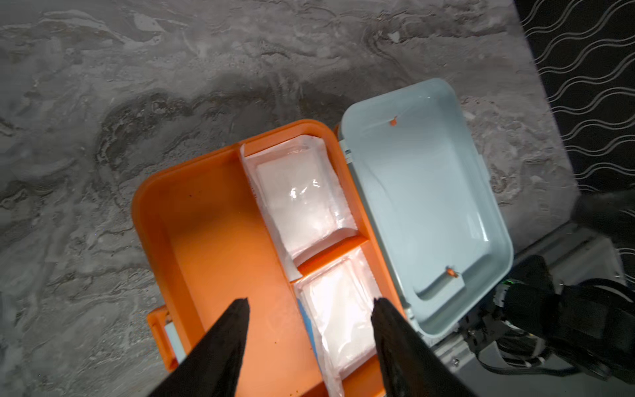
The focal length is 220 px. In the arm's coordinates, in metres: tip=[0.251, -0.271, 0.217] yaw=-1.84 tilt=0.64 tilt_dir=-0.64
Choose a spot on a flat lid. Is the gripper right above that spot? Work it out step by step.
Flat lid: at (423, 206)
Going straight down, the gripper lands at: (285, 270)
Error right in the picture ≈ 0.156 m
Error up in the picture ≈ 0.049 m
Picture right, in the arm's axes = (cos(yaw), sin(yaw)) = (cos(-1.84), sin(-1.84)) = (-0.266, -0.964)
Picture up, in the arm's axes = (-sin(yaw), cos(yaw)) = (0.964, -0.266)
Move = error right * picture right + error up * picture up = 0.156 * (-0.266, -0.964) + 0.049 * (0.964, -0.266) = (0.006, -0.163) m
New position = tip + move = (0.251, -0.271) + (0.006, -0.163) = (0.257, -0.434) m
Distance to move = sqrt(0.006^2 + (-0.163)^2) = 0.163 m
Lined up (within 0.02 m)? 0.163 >= 0.02, so no
